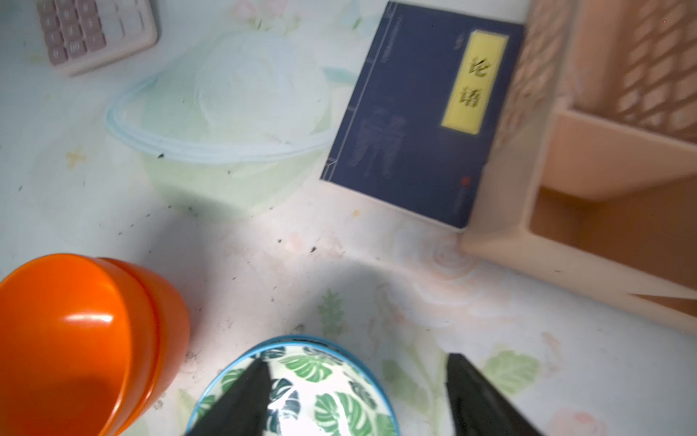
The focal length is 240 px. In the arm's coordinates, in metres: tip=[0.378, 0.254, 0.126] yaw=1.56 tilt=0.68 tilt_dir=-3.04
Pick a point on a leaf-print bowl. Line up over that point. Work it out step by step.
Leaf-print bowl: pixel (327, 397)
Where the gripper would land: (365, 320)
Gap right in the image ≈ -0.028 m
Gap up in the image ≈ -0.050 m
Image right, in the arm's axes = (cos(yaw), sin(yaw)) = (cos(1.56), sin(1.56)) = (0.011, 1.000)
Image up, in the arm's axes = (-sin(yaw), cos(yaw)) = (-1.000, 0.011)
Move = gap right · image right + gap up · image up = -0.028 · (0.011, 1.000) + (-0.050) · (-1.000, 0.011) = (0.050, -0.029) m
Goal = tip + move = (0.378, 0.254) + (0.050, -0.029) = (0.428, 0.225) m
Distance to move = √(0.050² + (-0.029)²) = 0.058 m
Lined up already (within 0.02 m)? 0.058 ≥ 0.02, so no
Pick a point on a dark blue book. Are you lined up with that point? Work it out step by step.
Dark blue book: pixel (415, 137)
Where the gripper would land: (365, 320)
Gap right in the image ≈ 0.047 m
Gap up in the image ≈ 0.152 m
Image right, in the arm's axes = (cos(yaw), sin(yaw)) = (cos(1.56), sin(1.56)) = (0.011, 1.000)
Image up, in the arm's axes = (-sin(yaw), cos(yaw)) = (-1.000, 0.011)
Move = gap right · image right + gap up · image up = 0.047 · (0.011, 1.000) + 0.152 · (-1.000, 0.011) = (-0.151, 0.049) m
Goal = tip + move = (0.378, 0.254) + (-0.151, 0.049) = (0.227, 0.303) m
Distance to move = √((-0.151)² + 0.049²) = 0.159 m
Lined up (within 0.02 m)? 0.159 ≥ 0.02, so no
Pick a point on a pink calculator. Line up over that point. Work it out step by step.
Pink calculator: pixel (95, 32)
Where the gripper would land: (365, 320)
Gap right in the image ≈ -0.285 m
Gap up in the image ≈ 0.271 m
Image right, in the arm's axes = (cos(yaw), sin(yaw)) = (cos(1.56), sin(1.56)) = (0.011, 1.000)
Image up, in the arm's axes = (-sin(yaw), cos(yaw)) = (-1.000, 0.011)
Move = gap right · image right + gap up · image up = -0.285 · (0.011, 1.000) + 0.271 · (-1.000, 0.011) = (-0.274, -0.282) m
Goal = tip + move = (0.378, 0.254) + (-0.274, -0.282) = (0.104, -0.028) m
Distance to move = √((-0.274)² + (-0.282)²) = 0.393 m
Lined up already (within 0.02 m)? 0.393 ≥ 0.02, so no
